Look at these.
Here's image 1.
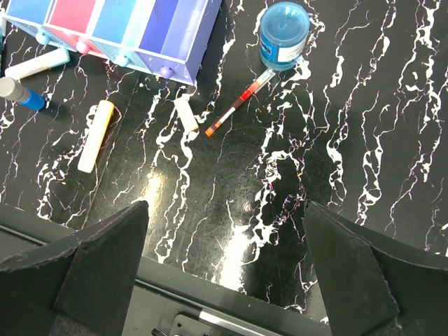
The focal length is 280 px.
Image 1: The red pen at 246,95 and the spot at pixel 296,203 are 18.2 cm apart.
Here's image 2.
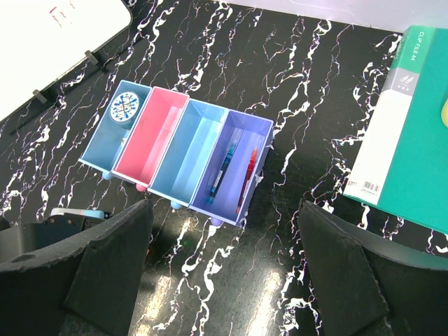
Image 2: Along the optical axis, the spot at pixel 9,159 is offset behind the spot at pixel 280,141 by 12.8 cm.
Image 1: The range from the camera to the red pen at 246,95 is 42.4 cm.
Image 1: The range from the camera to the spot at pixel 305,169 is 40.6 cm.
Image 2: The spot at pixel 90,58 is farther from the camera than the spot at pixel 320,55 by 8.6 cm.
